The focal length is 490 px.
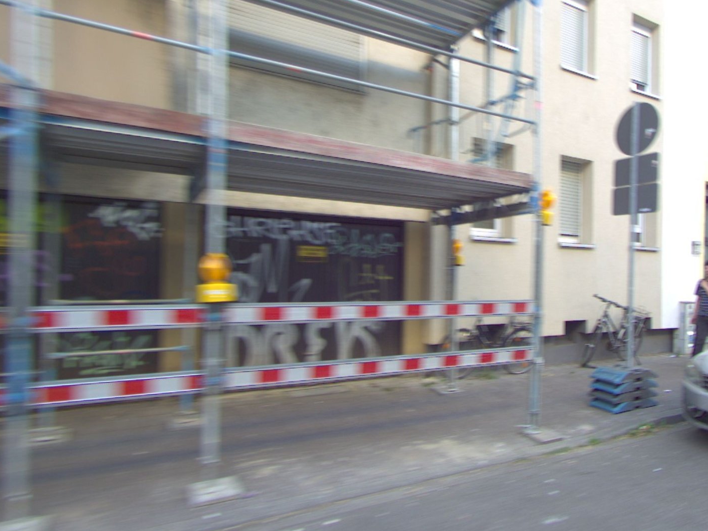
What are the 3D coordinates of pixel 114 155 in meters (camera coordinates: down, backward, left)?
(-0.90, -4.47, 2.02)

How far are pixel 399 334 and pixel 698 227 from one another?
716 cm

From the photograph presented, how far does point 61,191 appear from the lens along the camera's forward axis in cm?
527

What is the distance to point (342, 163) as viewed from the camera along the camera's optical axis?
414 cm

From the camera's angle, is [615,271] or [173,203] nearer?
[173,203]

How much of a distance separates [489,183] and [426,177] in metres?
0.76

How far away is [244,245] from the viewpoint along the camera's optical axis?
602cm

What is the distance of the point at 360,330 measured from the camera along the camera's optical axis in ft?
21.4

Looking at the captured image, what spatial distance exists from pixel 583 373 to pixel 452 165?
3509 mm

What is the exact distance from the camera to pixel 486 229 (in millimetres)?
7564

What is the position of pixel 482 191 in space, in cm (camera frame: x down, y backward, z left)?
(-78, -534, -143)

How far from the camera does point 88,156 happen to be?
4.44 meters

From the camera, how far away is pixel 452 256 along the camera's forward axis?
20.4ft

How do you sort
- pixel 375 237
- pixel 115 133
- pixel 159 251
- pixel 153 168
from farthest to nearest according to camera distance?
pixel 375 237
pixel 159 251
pixel 153 168
pixel 115 133

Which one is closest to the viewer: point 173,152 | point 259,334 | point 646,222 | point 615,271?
point 173,152

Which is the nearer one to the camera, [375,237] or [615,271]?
[375,237]

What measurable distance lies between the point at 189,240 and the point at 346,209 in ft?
6.74

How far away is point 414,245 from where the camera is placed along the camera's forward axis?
6.86 m

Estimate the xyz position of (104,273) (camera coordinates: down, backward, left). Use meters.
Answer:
(0.08, -5.41, 2.55)

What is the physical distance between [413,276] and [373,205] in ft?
3.68

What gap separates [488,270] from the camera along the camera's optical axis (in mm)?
7156

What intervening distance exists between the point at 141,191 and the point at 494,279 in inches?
188

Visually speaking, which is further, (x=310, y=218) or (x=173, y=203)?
(x=310, y=218)
